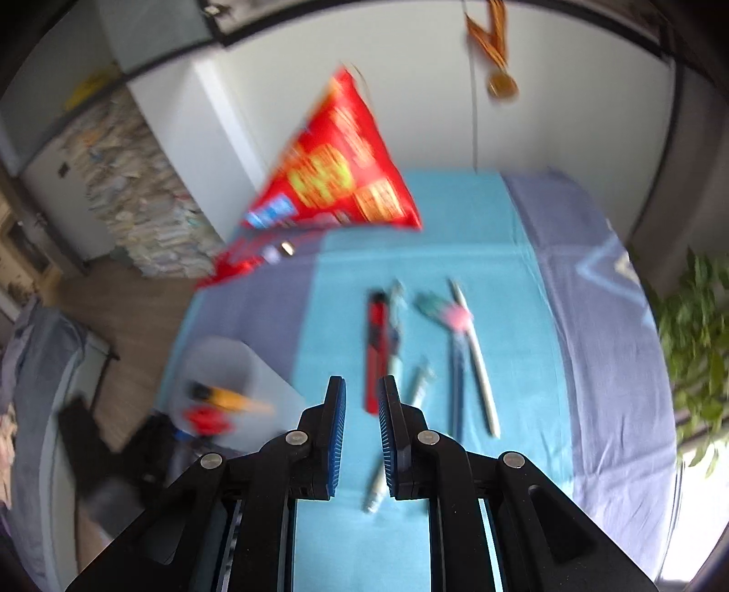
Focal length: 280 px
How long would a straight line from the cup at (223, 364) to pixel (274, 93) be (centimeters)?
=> 60.6 cm.
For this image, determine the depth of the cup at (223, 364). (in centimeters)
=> 17.4 cm.
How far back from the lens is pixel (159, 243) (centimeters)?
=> 105.1 cm.
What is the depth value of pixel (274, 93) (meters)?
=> 0.464 m.
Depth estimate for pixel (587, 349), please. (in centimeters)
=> 20.2 cm.
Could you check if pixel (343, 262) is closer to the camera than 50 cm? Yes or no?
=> Yes.
